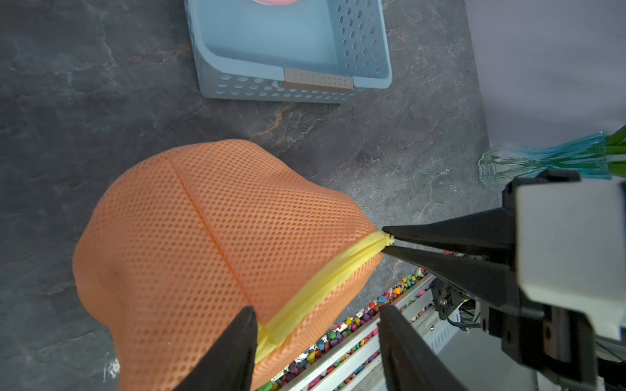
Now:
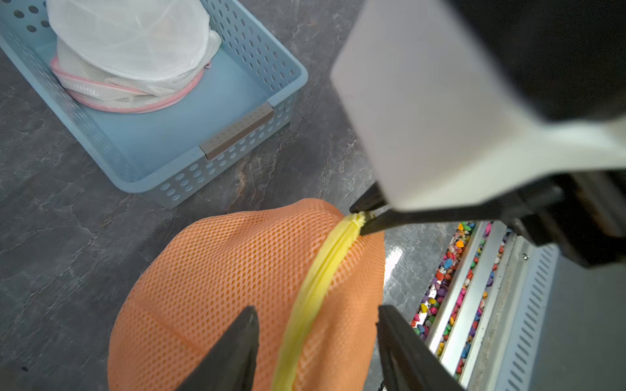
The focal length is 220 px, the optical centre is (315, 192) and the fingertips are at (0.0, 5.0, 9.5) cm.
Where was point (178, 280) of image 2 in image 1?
[221, 176]
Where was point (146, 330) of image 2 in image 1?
[173, 195]
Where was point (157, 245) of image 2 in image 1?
[171, 119]
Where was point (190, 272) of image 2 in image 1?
[233, 178]
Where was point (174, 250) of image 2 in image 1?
[225, 149]
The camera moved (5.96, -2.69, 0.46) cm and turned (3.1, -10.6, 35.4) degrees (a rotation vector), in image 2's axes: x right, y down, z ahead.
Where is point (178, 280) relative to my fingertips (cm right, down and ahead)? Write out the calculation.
In image 1: (221, 176)
Lens distortion: small
Without the rotation = (221, 176) rotated by (-3.1, 10.6, -35.4) degrees = (275, 230)
Disparity in x = 275 - 178 = 97 px
Pixels from centre = 275 - 315 = -40 px
Depth = (focal length × move right - pixels from centre × move ahead) / disparity = (220 × 5.96 - (-40) × 0.46) / 97 = (1311.2 - (-18.4)) / 97 = 1329.6 / 97 = 13.7 cm
Right of the camera ≈ -8.5 cm
Down from the camera ≈ 5.1 cm
From the fingertips = (right, down, depth) - fingertips = (-8.5, 5.1, 13.7) - (0.0, 5.0, 9.5) = (-8.5, 0.1, 4.2) cm
Would the fingertips close on that exact spot? no
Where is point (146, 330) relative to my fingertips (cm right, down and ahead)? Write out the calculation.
In image 1: (173, 195)
Lens distortion: small
Without the rotation = (173, 195) rotated by (-3.1, 10.6, -35.4) degrees = (250, 270)
Disparity in x = 250 - 146 = 104 px
Pixels from centre = 250 - 315 = -65 px
Depth = (focal length × move right - pixels from centre × move ahead) / disparity = (220 × 5.96 - (-65) × 0.46) / 104 = (1311.2 - (-29.9)) / 104 = 1341.1 / 104 = 12.9 cm
Right of the camera ≈ -10.0 cm
Down from the camera ≈ 7.6 cm
From the fingertips = (right, down, depth) - fingertips = (-10.0, 7.6, 12.9) - (0.0, 5.0, 9.5) = (-10.0, 2.6, 3.4) cm
Would the fingertips close on that exact spot? no
